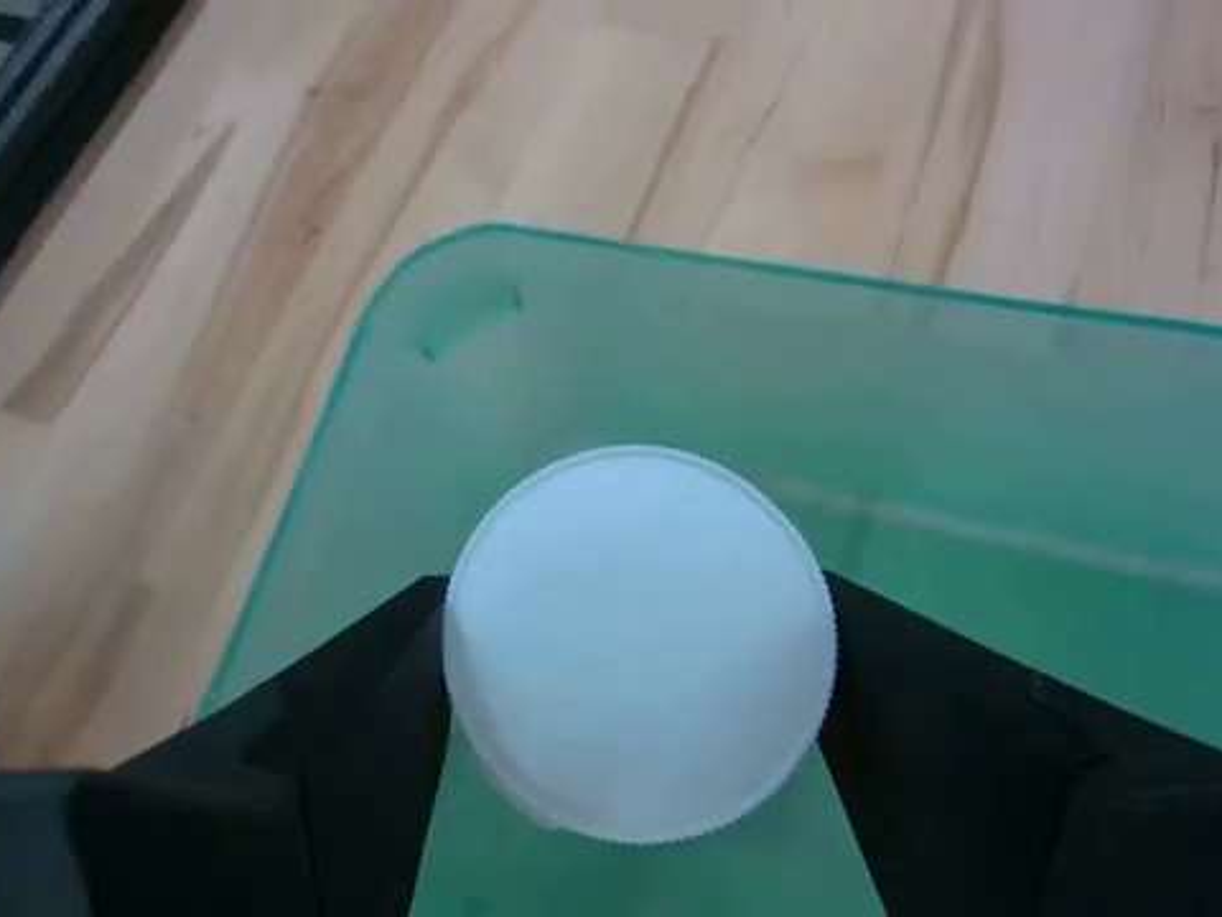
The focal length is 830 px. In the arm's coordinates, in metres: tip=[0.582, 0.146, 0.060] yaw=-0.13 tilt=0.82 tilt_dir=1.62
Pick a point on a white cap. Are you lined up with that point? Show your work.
White cap: at (642, 658)
Going straight down, the gripper lands at: (620, 611)
Offset right in the image: about 0.004 m
Offset up in the image: about -0.010 m
Image right, in the arm's axes = (cos(yaw), sin(yaw)) = (cos(-0.13), sin(-0.13)) = (0.992, -0.130)
Image up, in the arm's axes = (-sin(yaw), cos(yaw)) = (0.130, 0.992)
Move = offset right * image right + offset up * image up = 0.004 * (0.992, -0.130) + (-0.010) * (0.130, 0.992) = (0.003, -0.010) m
New position = tip + move = (0.582, 0.146) + (0.003, -0.010) = (0.585, 0.136) m
Length of the move = sqrt(0.003^2 + (-0.010)^2) = 0.010 m
Lined up (within 0.02 m)? 0.010 < 0.02, so yes
